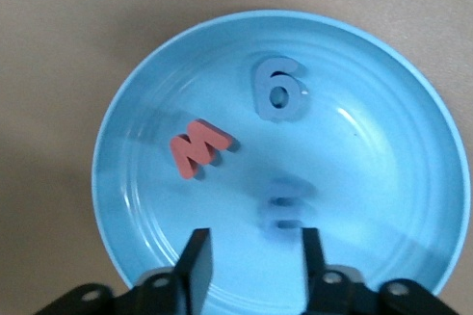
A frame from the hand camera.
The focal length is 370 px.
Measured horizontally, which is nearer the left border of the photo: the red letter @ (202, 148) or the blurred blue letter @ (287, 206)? the red letter
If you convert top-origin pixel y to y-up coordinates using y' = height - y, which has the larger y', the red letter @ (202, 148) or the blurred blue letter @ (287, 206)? the red letter
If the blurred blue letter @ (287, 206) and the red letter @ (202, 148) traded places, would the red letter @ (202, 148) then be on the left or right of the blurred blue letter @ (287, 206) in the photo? right
